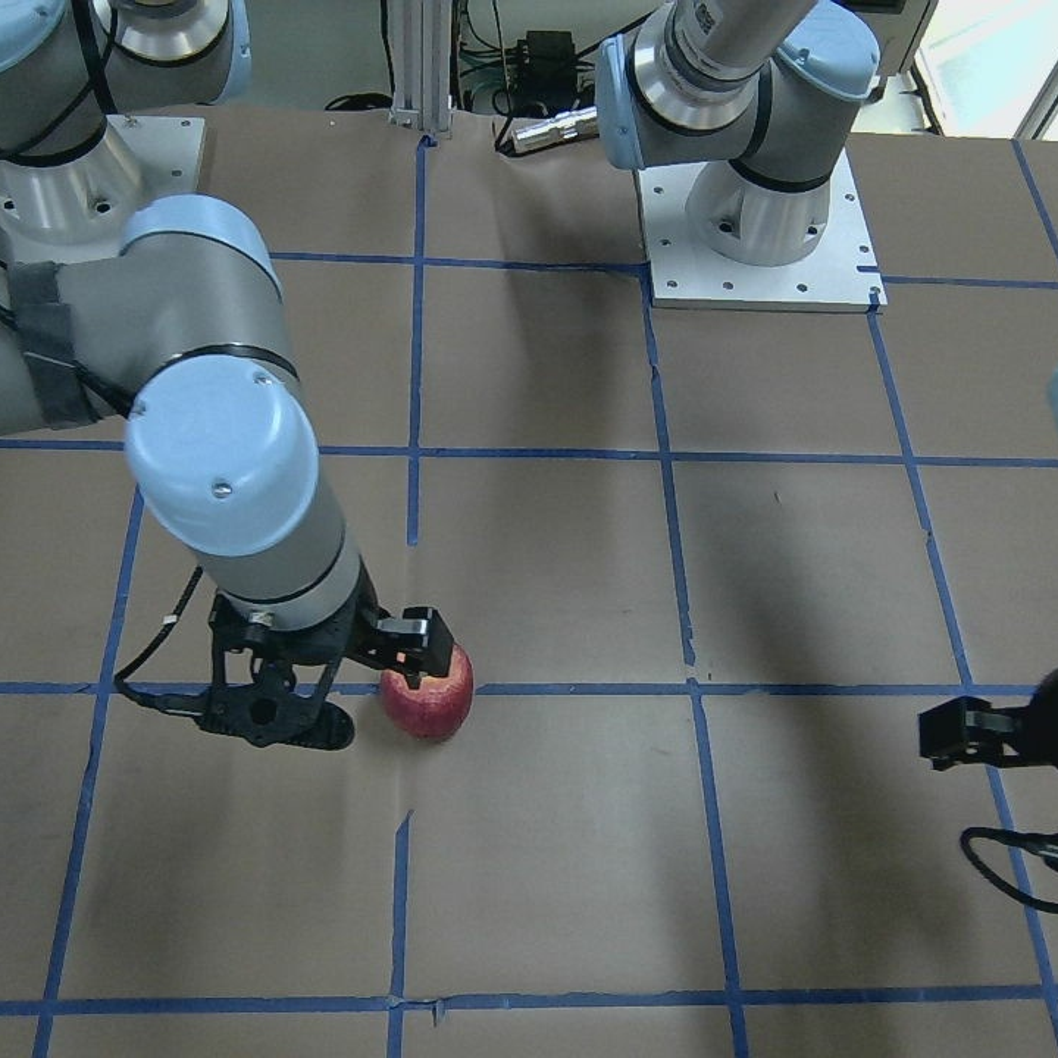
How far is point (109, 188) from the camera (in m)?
1.046
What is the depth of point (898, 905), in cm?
78.6
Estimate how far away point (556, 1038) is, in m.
0.725
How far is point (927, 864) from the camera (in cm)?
80.0
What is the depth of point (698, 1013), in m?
0.740
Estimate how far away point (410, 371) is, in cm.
101.7
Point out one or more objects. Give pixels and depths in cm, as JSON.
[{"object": "black power adapter", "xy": [541, 66], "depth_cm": 223.6}, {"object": "silver cable connector", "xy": [537, 134], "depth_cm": 117.5}, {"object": "aluminium frame post", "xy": [419, 30], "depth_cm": 109.0}]
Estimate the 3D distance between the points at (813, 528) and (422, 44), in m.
0.658
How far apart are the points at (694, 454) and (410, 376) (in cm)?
28.8
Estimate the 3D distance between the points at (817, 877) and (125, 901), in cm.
52.6
